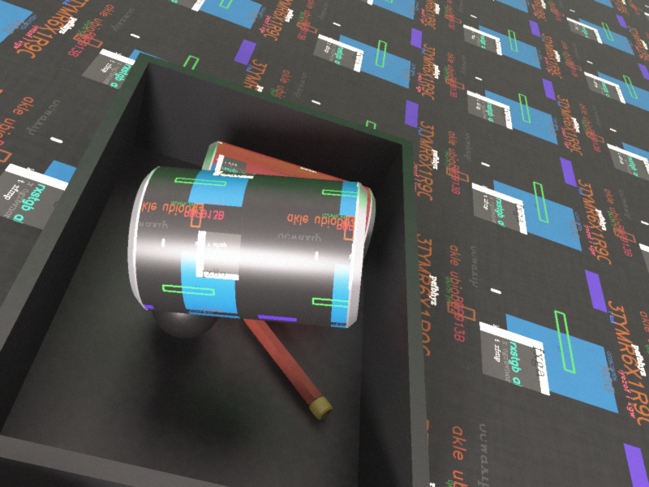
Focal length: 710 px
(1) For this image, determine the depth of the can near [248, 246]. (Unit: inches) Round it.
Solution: ~13 inches
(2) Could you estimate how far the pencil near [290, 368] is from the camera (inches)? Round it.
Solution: ~16 inches
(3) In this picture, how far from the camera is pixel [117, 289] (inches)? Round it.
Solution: ~17 inches
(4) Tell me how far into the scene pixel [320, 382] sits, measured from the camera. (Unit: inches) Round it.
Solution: ~17 inches
